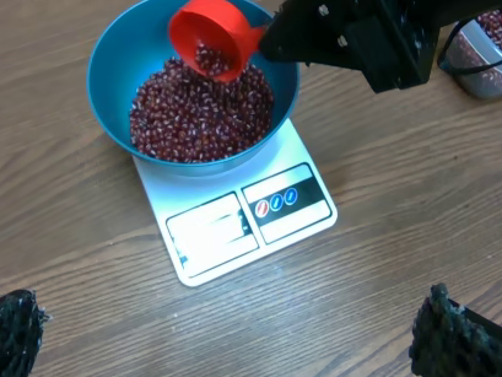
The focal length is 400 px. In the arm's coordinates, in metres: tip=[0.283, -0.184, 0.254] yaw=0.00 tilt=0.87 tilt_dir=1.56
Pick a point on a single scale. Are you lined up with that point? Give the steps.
Single scale: pixel (209, 233)
Spot straight below the gripper: (226, 339)
Gap right in the image ≈ -0.017 m
Gap up in the image ≈ 0.086 m
Image right, in the arm's axes = (cos(yaw), sin(yaw)) = (cos(0.00), sin(0.00)) = (1.000, 0.000)
Image up, in the arm's axes = (-sin(yaw), cos(yaw)) = (0.000, 1.000)
Move = gap right × image right + gap up × image up = -0.017 × (1.000, 0.000) + 0.086 × (0.000, 1.000) = (-0.017, 0.086) m
New position = tip + move = (0.283, -0.184) + (-0.017, 0.086) = (0.266, -0.098) m
Distance to move = √((-0.017)² + 0.086²) = 0.088 m
Lined up (within 0.02 m)? 0.088 ≥ 0.02, so no
